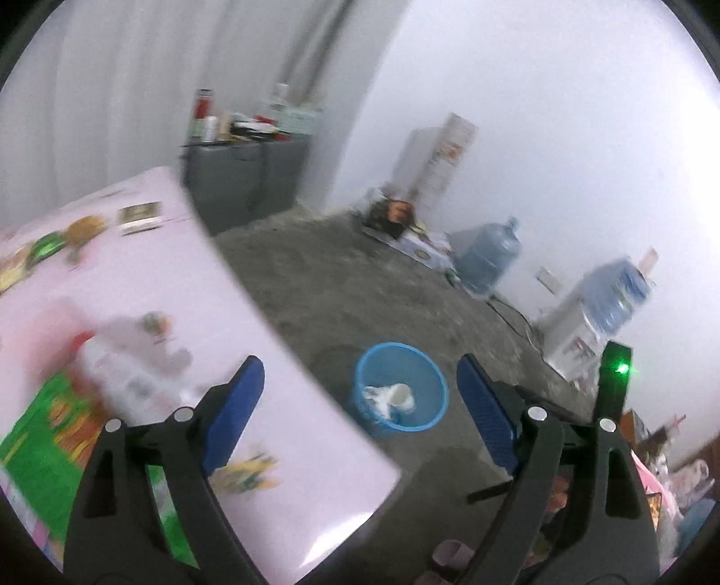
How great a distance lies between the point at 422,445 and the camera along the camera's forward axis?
75.9 cm

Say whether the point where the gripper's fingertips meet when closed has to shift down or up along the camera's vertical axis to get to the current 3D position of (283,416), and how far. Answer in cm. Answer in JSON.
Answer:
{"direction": "down", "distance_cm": 9.4}

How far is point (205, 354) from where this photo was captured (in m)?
0.26

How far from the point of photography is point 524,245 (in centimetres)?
141.1

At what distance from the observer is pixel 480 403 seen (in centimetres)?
9.2

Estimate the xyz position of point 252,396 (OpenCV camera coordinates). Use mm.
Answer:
(-45, 45, 101)

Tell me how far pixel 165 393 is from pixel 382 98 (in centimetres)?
144.4

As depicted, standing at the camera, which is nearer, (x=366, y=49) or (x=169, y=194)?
(x=169, y=194)

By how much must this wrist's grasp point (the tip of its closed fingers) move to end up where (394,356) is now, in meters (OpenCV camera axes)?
(0.088, 0.157, 0.631)

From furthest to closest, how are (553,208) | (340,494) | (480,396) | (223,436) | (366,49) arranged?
(553,208), (366,49), (340,494), (480,396), (223,436)

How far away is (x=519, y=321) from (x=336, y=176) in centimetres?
135.0

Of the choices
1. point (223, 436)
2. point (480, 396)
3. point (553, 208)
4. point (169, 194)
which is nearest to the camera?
point (223, 436)

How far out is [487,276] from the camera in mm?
1437

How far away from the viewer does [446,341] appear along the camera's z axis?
1.14 m

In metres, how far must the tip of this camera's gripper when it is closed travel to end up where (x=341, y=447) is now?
0.17

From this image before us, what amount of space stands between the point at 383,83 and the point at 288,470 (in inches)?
56.95

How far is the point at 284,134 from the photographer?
1.10 m

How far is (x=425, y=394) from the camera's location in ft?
2.25

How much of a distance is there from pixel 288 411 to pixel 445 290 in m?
1.27

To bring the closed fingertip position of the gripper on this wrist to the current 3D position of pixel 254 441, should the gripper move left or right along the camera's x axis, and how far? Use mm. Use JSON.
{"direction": "left", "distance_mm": 102}

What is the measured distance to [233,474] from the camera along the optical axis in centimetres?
18.7

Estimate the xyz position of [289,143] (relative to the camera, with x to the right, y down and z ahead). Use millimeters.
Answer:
(-329, -642, 1088)

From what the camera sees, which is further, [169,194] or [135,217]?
[169,194]

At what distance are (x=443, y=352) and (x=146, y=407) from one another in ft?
3.48

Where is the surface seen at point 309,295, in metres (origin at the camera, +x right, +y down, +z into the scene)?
(-0.203, 0.029, 1.047)

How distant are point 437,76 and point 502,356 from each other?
5.313ft

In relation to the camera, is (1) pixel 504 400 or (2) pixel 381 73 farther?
(2) pixel 381 73
